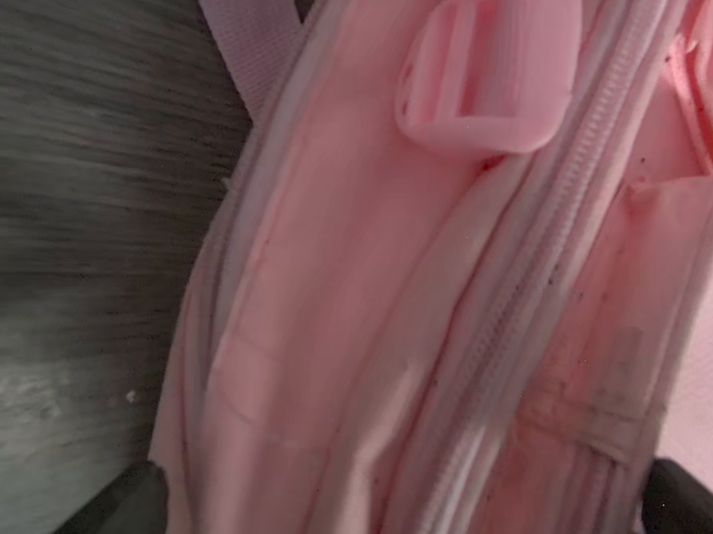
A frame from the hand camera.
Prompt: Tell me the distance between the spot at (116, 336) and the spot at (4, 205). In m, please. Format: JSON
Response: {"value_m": 0.040}

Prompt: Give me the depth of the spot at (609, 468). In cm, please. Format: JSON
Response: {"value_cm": 8.7}

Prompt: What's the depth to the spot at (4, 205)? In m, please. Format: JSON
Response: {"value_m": 0.109}

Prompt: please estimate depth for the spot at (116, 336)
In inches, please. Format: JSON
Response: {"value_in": 5.3}

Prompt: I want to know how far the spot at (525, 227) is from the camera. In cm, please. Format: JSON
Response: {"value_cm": 8.3}

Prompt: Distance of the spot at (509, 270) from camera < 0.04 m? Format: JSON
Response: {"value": false}

